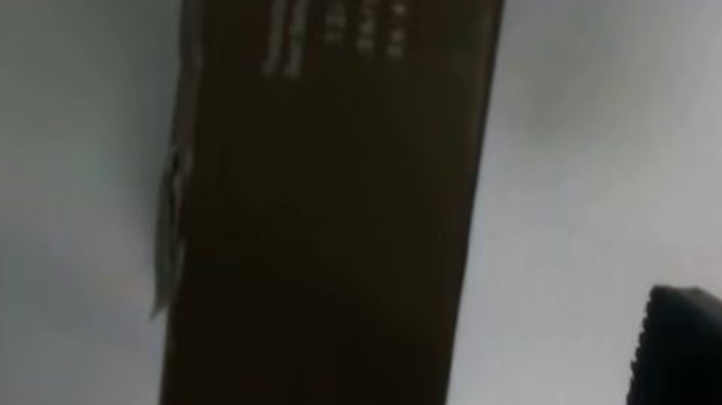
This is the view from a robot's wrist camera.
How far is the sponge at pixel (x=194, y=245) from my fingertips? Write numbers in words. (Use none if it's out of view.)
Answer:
none
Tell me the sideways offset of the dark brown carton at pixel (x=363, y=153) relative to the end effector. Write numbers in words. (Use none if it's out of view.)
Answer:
right: one centimetre
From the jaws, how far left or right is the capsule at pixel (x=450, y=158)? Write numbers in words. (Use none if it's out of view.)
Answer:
none
